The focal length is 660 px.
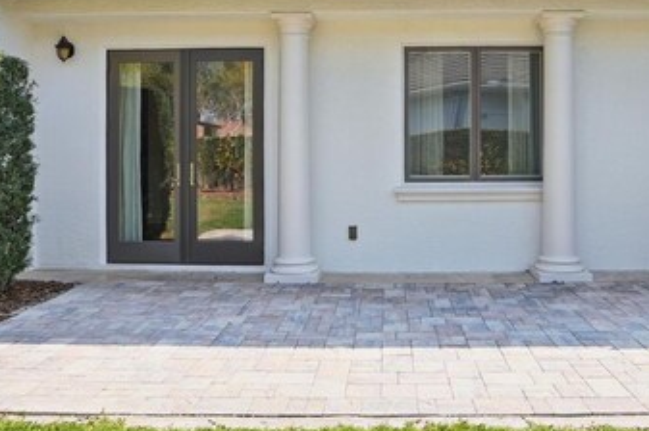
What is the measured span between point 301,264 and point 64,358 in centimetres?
295

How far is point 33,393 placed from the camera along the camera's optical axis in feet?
14.8

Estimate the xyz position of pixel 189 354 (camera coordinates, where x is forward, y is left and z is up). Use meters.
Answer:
(5.18, 0.97, -1.01)

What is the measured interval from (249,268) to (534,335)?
3804mm

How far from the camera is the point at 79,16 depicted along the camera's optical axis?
25.6ft

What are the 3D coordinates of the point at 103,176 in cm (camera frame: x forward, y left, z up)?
(825, 262, 50)

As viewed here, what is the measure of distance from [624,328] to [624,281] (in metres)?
1.90

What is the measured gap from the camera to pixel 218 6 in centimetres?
743

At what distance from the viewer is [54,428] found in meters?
3.96

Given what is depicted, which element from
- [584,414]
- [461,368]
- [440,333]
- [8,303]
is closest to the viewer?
[584,414]

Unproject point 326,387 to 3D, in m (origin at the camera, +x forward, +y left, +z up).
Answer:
(4.40, -0.03, -1.09)

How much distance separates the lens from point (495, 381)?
4.40 meters

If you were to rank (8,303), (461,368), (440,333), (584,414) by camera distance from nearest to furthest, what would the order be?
(584,414) < (461,368) < (440,333) < (8,303)

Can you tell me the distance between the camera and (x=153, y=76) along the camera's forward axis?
8.05 meters

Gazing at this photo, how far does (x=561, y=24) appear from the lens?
7.01 meters

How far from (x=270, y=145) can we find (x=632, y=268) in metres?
4.59

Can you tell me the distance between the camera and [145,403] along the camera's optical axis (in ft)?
14.0

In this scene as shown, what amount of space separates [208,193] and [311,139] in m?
1.38

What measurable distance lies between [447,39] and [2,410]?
5.71 metres

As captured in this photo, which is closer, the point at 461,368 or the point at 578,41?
the point at 461,368

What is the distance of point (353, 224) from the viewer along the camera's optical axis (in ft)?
26.2

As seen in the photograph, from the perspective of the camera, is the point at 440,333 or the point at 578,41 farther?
the point at 578,41

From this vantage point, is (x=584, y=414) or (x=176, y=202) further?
(x=176, y=202)
